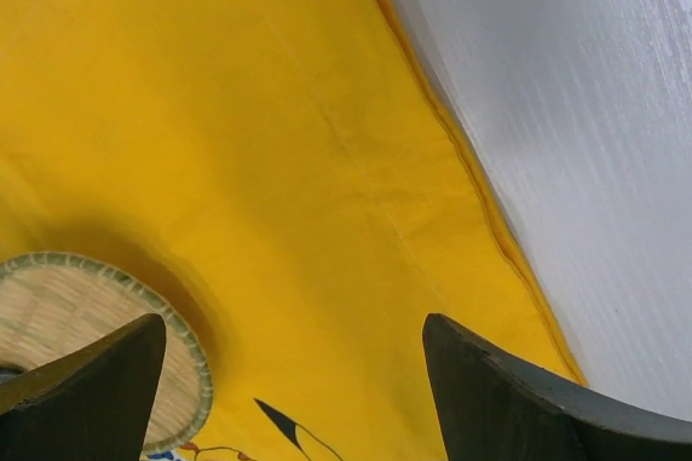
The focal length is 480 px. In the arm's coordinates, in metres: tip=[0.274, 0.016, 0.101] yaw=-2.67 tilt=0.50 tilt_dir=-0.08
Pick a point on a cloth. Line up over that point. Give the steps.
Cloth: at (223, 130)
Spot straight below the gripper: (378, 196)
Offset right in the image ≈ -0.079 m
Offset up in the image ≈ 0.018 m
Image right, in the arm's axes = (cos(yaw), sin(yaw)) = (cos(-2.67), sin(-2.67)) = (-0.891, -0.454)
Image up, in the arm's axes = (-sin(yaw), cos(yaw)) = (0.454, -0.891)
Move = offset right × image right + offset up × image up = -0.079 × (-0.891, -0.454) + 0.018 × (0.454, -0.891) = (0.079, 0.020) m
New position = tip + move = (0.274, 0.016) + (0.079, 0.020) = (0.353, 0.036) m
Length of the move = √(0.079² + 0.020²) = 0.081 m
Already lined up (within 0.02 m)? 0.081 ≥ 0.02, so no
